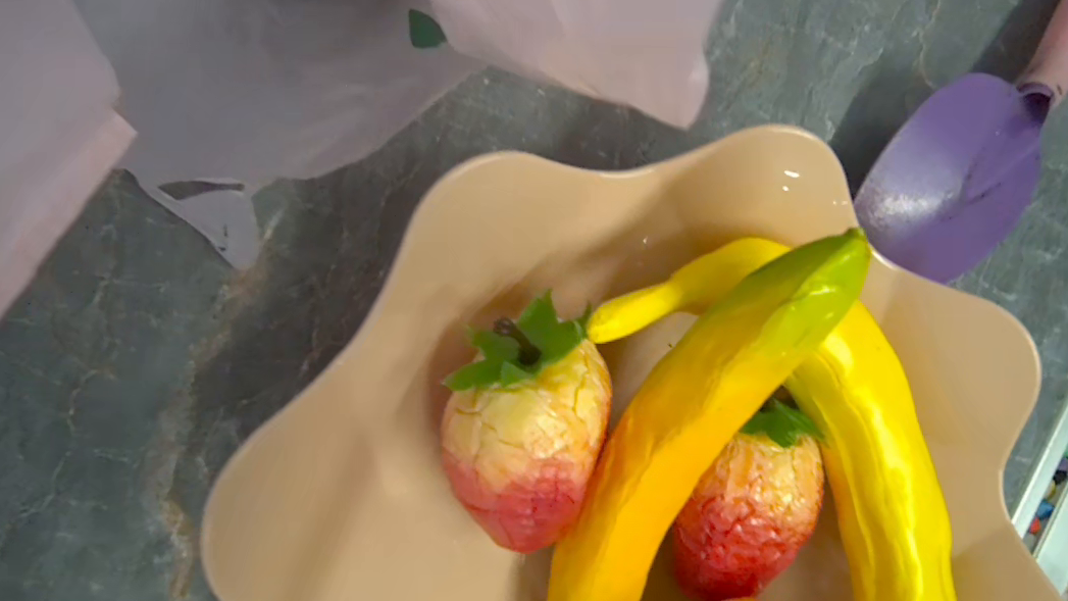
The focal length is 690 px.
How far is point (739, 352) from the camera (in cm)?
17.0
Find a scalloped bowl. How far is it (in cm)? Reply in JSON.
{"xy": [350, 559], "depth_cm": 19.6}
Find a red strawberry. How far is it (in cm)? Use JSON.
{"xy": [745, 526], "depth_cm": 21.4}
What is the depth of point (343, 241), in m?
0.235
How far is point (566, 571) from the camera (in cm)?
21.2
